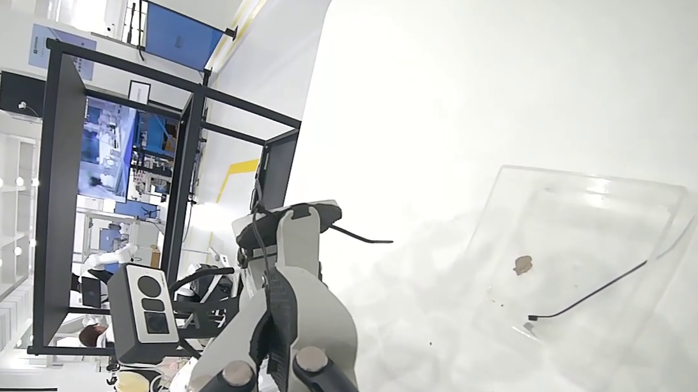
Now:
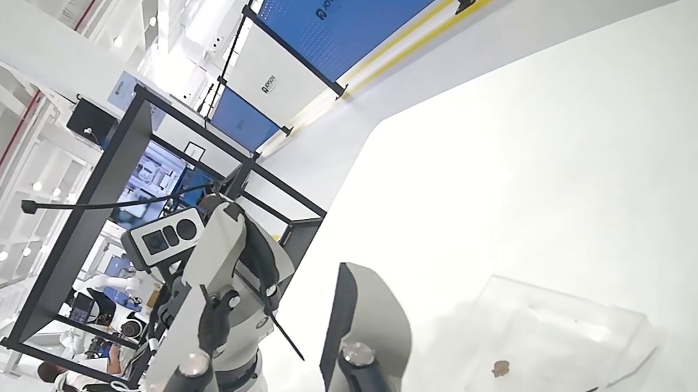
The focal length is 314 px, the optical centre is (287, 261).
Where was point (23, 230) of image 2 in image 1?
[5, 231]
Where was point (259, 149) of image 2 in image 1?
[208, 65]
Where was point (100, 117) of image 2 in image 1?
[29, 85]
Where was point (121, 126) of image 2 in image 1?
[49, 92]
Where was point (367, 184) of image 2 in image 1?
[336, 81]
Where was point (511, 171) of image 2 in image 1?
[503, 25]
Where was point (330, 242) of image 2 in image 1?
[311, 161]
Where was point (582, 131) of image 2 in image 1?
out of view
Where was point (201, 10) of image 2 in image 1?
out of view
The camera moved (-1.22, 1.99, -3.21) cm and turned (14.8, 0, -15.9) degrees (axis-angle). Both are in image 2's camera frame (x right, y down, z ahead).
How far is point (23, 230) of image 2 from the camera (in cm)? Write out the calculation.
In image 1: (5, 231)
Lens distortion: too large to triangulate
Depth by eye ≈ 425.3 cm
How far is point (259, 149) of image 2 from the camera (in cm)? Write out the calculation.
In image 1: (208, 65)
Lens distortion: small
With the camera's turn undone = (208, 65) rotated by (-14.8, 0, 15.9) degrees = (257, 151)
Shift in x = 257 − 259 = -2 px, too small to triangulate
Depth by eye ≈ 408.4 cm
